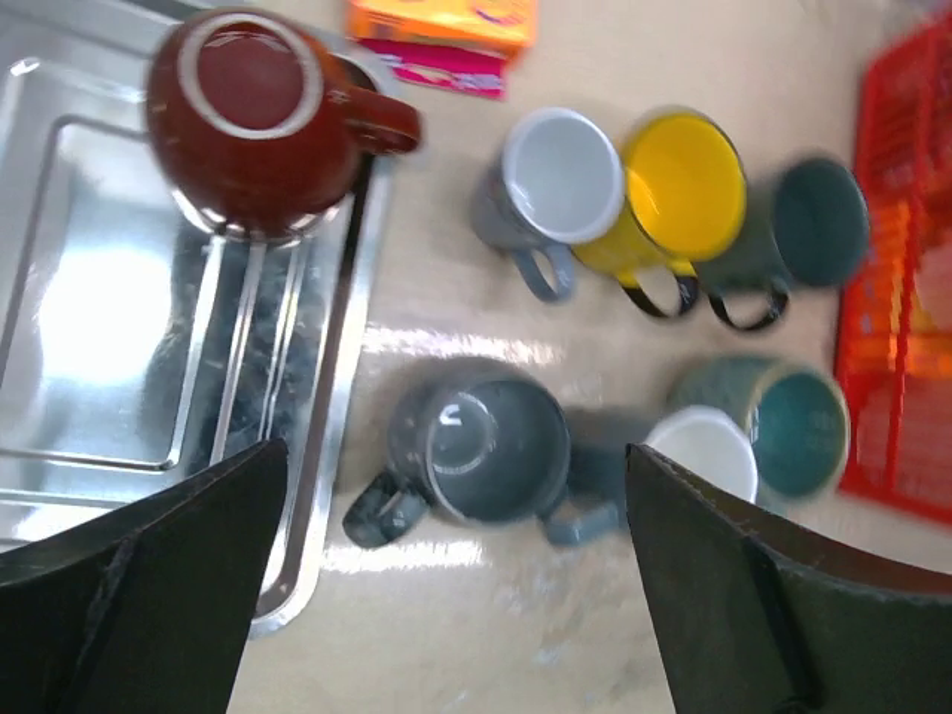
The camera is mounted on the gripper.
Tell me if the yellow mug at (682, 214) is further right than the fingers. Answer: Yep.
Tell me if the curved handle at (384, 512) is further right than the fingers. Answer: Nope.
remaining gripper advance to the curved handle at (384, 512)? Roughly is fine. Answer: 5 cm ahead.
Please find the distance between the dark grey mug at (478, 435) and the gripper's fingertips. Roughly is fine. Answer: approx 23 cm
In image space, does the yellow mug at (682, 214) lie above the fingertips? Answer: Yep.
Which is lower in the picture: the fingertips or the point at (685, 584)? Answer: The point at (685, 584) is lower in the picture.
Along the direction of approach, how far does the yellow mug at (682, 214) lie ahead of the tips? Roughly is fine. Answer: Around 25 cm to go.
